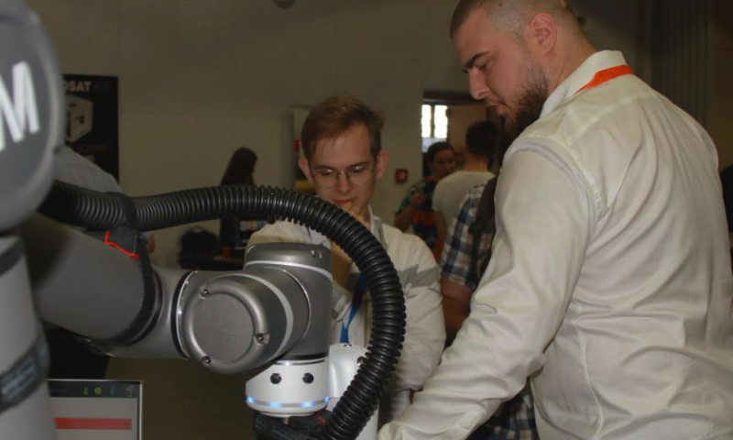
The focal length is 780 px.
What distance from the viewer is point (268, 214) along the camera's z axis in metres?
0.68

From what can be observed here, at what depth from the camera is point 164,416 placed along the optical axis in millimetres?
4141

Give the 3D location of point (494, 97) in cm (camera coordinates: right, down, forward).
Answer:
(25, -24, 152)

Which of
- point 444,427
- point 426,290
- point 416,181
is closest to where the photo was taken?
point 444,427

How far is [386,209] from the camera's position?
7227mm

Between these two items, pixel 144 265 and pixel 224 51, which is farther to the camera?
pixel 224 51

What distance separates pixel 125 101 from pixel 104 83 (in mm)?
214

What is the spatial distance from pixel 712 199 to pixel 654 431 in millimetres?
405

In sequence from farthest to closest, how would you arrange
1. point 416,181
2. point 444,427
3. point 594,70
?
point 416,181 > point 594,70 > point 444,427

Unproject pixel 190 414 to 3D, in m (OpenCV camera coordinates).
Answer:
(-0.96, 1.06, 4.22)

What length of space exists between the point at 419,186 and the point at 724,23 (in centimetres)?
392

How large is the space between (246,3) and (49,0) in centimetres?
161

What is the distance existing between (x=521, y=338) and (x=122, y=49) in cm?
605

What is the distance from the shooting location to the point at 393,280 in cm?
70

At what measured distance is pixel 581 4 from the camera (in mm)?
7801

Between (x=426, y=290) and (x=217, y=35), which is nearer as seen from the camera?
(x=426, y=290)

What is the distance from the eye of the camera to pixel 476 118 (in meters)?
8.79

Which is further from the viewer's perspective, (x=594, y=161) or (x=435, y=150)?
(x=435, y=150)

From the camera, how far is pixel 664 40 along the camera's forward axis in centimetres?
788

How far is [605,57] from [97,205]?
3.50 ft

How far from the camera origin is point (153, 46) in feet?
21.5

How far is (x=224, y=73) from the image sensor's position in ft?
22.3

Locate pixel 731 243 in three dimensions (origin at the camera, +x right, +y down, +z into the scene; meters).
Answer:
(1.73, 0.11, 3.68)
